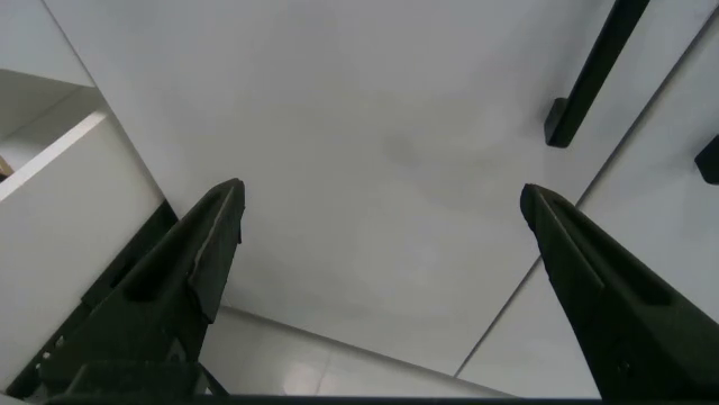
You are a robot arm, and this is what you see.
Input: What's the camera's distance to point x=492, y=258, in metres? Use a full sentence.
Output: Measured from the camera, point x=492, y=258 is 0.314 metres away.
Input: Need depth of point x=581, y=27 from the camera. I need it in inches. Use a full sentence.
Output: The distance between the lens and point x=581, y=27 is 7.0 inches.
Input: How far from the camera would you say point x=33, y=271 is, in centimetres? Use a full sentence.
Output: Point x=33, y=271 sits 32.3 centimetres from the camera.
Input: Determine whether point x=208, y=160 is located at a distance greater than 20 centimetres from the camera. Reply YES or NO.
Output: YES
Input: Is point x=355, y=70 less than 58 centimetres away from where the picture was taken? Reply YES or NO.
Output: YES
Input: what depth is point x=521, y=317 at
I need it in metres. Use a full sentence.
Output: Along the camera's viewing axis, point x=521, y=317 is 0.364 metres out.
